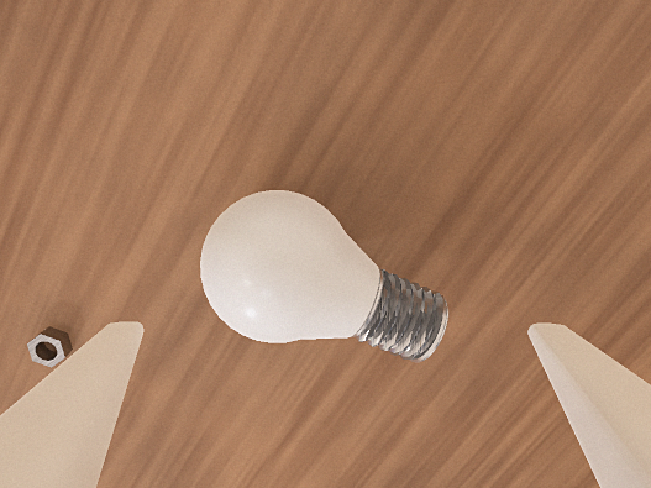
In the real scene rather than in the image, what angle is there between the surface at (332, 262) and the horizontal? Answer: 47 degrees
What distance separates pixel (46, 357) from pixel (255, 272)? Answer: 108 mm
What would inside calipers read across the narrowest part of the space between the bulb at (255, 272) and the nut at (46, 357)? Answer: 69 mm
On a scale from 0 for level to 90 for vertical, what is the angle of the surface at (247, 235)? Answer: 44 degrees
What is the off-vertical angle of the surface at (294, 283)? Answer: 74 degrees
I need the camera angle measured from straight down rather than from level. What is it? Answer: 17 degrees
